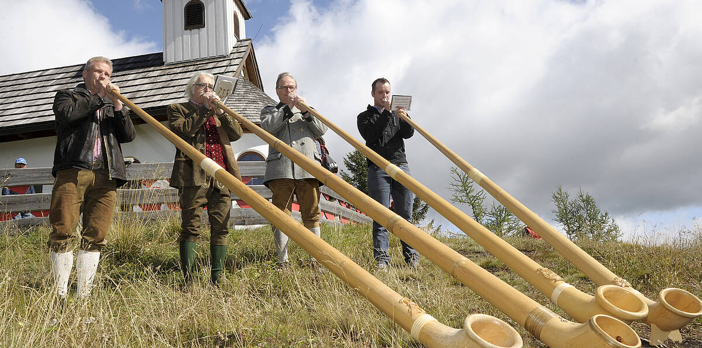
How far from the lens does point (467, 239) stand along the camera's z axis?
6.30m

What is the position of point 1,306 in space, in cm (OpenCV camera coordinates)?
(-213, 81, 287)

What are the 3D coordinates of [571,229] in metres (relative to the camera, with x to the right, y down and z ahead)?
(3.93, 0.99, 8.38)

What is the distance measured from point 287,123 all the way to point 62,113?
1664 millimetres

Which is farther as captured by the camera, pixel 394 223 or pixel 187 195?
pixel 187 195

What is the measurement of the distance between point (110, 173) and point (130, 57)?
12.6 metres

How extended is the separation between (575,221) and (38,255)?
8.28 m

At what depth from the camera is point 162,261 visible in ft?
15.1

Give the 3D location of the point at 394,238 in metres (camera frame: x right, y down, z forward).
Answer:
(0.53, 0.78, 5.70)

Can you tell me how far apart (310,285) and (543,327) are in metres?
1.72

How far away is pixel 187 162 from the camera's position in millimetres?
3635

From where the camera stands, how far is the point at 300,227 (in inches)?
103

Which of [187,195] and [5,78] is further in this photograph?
[5,78]

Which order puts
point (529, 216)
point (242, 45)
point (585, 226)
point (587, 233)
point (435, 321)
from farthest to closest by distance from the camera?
1. point (242, 45)
2. point (585, 226)
3. point (587, 233)
4. point (529, 216)
5. point (435, 321)

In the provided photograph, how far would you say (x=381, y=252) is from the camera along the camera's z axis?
411 cm

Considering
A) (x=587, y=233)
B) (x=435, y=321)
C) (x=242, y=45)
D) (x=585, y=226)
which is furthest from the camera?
(x=242, y=45)

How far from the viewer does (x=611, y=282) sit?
2.62m

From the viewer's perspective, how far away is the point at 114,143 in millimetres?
3596

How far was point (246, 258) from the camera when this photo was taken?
4.46 metres

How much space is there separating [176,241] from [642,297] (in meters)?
4.61

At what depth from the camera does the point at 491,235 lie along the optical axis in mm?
2822

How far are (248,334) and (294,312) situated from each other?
389mm

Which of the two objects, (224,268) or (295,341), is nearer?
(295,341)
